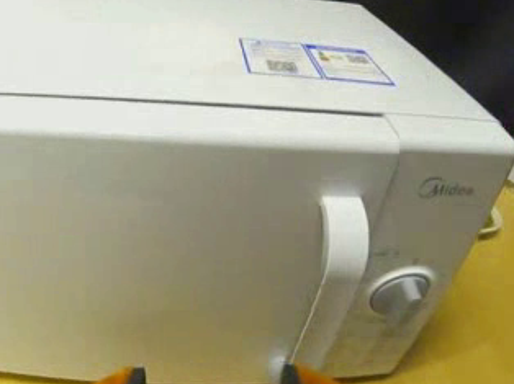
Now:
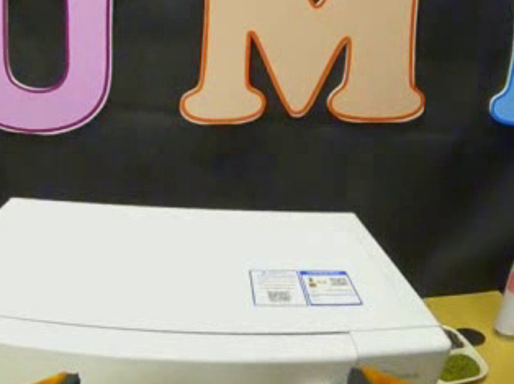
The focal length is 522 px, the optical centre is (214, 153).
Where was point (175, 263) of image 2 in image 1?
[145, 33]
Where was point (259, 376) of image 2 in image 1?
[259, 171]
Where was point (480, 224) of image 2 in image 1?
[491, 56]
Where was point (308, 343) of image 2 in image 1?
[329, 125]
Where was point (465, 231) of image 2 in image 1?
[474, 61]
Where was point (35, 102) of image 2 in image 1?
out of view
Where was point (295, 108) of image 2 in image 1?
out of view
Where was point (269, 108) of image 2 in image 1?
out of view
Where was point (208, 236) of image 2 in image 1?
[187, 12]
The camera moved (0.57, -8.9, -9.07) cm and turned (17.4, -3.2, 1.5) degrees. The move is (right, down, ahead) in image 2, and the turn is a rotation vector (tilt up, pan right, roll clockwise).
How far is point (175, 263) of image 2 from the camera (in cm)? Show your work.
Match in image 1: (145, 33)
Lens distortion: too large to triangulate
Depth by eye ≈ 42.4 cm
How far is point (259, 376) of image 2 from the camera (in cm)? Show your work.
Match in image 1: (259, 171)
Lens distortion: too large to triangulate
Depth by eye ≈ 31.0 cm
